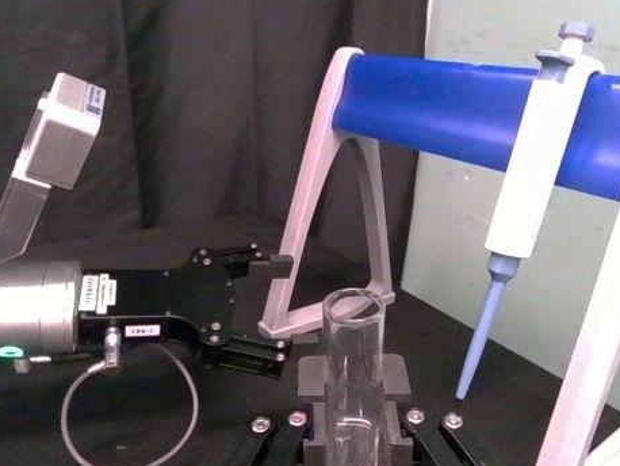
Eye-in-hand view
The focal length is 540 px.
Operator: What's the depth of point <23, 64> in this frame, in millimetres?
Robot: 631 mm.
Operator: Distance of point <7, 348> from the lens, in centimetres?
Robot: 31.3 cm.
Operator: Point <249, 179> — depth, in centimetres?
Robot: 87.6 cm.
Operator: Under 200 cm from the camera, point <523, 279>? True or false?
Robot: True.
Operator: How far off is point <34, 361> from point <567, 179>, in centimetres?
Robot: 35.6 cm.
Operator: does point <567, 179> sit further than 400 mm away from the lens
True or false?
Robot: False.
